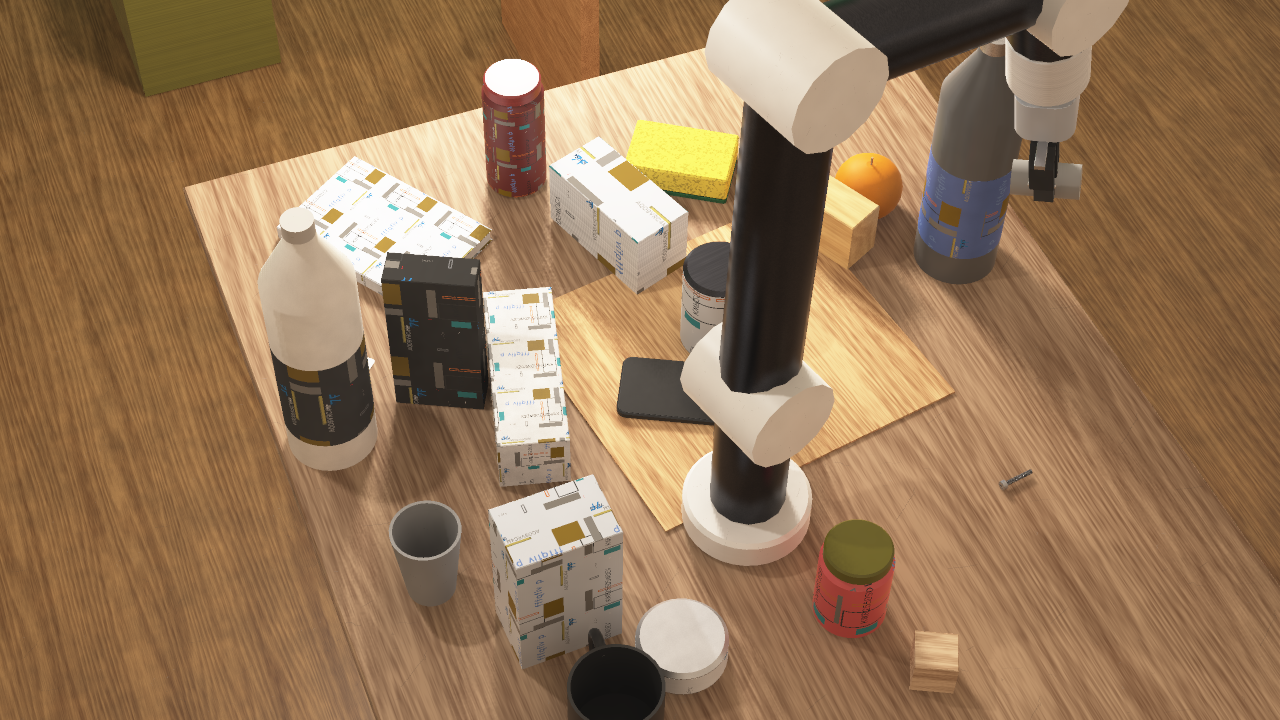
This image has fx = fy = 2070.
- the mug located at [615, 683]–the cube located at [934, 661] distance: 0.29 m
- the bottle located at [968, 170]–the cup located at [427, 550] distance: 0.65 m
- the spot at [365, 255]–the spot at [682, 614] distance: 0.56 m
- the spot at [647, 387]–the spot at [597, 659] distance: 0.36 m
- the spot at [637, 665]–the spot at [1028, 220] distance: 1.88 m
